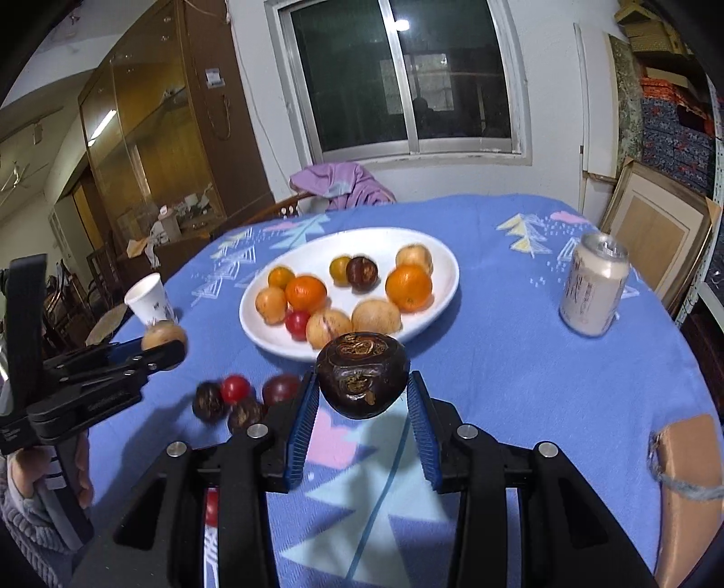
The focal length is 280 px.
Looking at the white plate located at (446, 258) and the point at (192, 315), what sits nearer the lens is the white plate located at (446, 258).
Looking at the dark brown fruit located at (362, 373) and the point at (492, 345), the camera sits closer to the dark brown fruit located at (362, 373).
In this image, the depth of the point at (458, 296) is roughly 30.6 cm.
